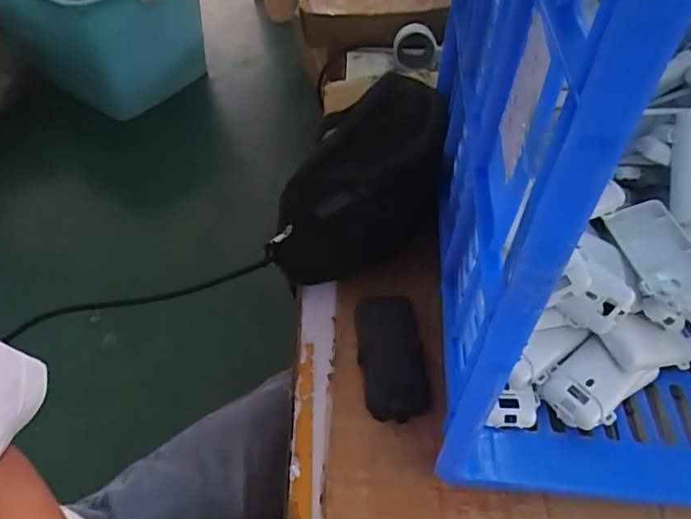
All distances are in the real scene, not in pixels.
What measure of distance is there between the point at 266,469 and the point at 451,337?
258 mm

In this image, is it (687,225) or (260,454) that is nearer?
(687,225)

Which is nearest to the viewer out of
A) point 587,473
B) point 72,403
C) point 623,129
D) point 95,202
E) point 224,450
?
point 623,129

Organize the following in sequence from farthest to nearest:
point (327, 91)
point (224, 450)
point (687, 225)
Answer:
point (327, 91)
point (224, 450)
point (687, 225)

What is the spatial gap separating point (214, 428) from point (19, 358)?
271mm

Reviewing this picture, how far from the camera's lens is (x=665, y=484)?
14.92 inches

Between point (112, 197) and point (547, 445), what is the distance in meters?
1.716

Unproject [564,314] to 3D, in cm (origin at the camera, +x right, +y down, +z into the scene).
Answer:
(16.6, 4.2, 41.8)

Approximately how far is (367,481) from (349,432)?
3.8cm

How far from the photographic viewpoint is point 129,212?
1811mm

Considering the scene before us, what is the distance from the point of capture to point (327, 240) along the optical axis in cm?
48.8

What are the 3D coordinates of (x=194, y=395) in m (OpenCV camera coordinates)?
(-0.292, 0.261, 1.041)

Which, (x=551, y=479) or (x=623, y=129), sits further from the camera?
(x=551, y=479)

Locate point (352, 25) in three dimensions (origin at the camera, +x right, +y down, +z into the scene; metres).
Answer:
(0.010, -0.361, 0.822)

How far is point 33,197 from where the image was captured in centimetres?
164.0

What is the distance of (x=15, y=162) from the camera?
1622 millimetres

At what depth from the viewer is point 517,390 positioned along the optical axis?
0.404m

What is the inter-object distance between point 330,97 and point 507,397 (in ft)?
1.497

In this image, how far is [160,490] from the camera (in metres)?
0.502

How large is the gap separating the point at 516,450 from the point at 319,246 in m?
0.233

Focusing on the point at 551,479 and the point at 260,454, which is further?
the point at 260,454

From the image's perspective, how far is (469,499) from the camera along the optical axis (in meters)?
0.399

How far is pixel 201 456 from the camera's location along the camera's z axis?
0.544 meters
